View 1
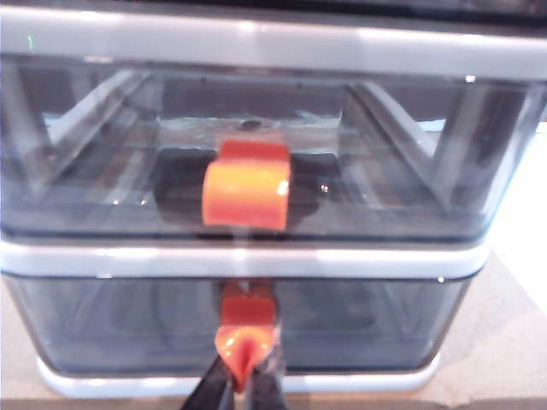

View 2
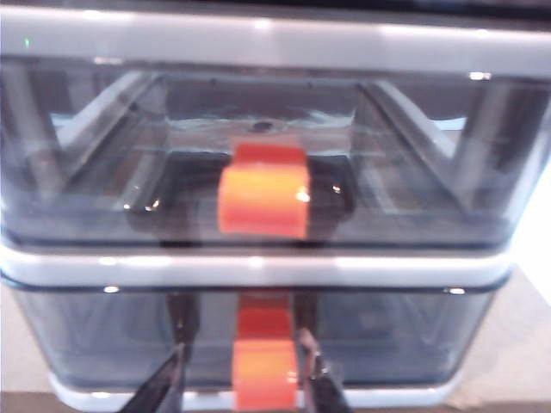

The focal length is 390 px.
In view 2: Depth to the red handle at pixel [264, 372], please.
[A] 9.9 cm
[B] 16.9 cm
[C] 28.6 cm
A
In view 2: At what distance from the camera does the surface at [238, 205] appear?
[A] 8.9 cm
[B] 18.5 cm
A
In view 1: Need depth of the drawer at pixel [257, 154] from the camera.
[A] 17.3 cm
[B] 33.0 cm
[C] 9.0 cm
C
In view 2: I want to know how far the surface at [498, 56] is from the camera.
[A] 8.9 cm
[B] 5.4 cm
A
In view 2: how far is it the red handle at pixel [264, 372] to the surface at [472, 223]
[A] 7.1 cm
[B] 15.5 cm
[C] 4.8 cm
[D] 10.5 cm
A
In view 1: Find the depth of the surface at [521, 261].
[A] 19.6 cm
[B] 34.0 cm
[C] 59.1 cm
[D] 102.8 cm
B
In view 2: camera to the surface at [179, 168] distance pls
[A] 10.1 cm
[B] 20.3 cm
A
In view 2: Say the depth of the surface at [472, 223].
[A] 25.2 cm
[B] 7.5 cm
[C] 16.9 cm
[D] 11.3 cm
D
